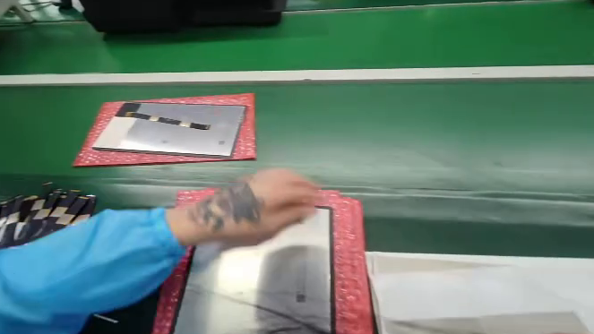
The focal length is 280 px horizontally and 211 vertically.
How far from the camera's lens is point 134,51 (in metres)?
0.67

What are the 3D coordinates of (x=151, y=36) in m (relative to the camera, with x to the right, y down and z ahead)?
(-0.380, -0.455, 0.666)

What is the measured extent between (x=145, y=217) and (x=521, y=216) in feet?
1.38

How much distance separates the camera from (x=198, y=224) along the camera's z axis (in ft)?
0.70

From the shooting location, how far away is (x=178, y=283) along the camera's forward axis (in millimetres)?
273

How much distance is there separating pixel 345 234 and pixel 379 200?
3.42 inches

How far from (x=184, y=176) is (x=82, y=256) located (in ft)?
0.76

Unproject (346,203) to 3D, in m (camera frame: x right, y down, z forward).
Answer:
(0.054, 0.057, 0.342)

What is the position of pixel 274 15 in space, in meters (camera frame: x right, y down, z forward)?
(-0.056, -0.471, 0.646)

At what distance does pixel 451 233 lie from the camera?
0.38m

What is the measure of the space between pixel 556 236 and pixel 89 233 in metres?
0.50

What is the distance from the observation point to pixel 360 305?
28.3 centimetres

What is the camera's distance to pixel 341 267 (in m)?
0.30

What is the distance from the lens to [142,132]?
1.429ft

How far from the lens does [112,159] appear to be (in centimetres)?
39.8

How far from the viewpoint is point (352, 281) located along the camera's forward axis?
11.58 inches
